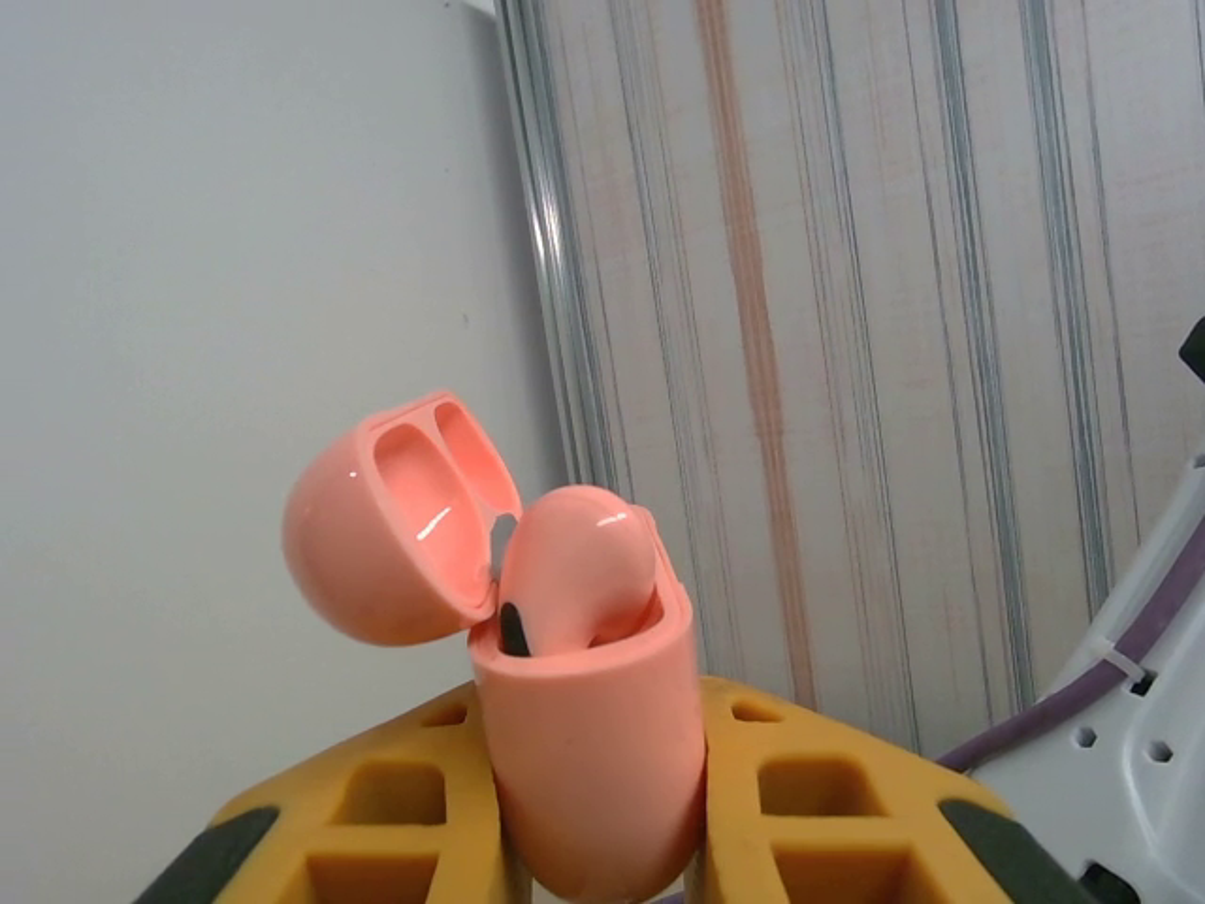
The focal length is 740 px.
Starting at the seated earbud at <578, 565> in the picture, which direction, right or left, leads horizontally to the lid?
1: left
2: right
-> 1
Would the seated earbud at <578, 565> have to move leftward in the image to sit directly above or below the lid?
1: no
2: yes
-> 2
